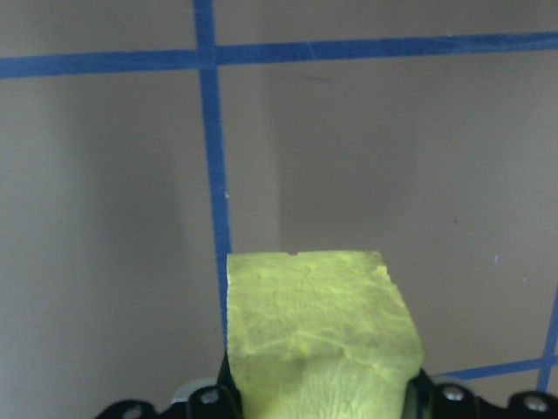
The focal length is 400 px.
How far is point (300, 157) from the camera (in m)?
0.239
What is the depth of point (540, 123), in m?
0.253
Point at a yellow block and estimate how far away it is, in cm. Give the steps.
Location: (324, 345)
Edge pixels: (228, 335), (418, 335)
Size in the image = 418 - 228 = 190 px
Actual size ≈ 5.7 cm
Distance from the camera = focal length * actual size / size in the image = 400 * 5.7 / 190 = 12.0 cm
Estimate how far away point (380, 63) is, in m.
0.227
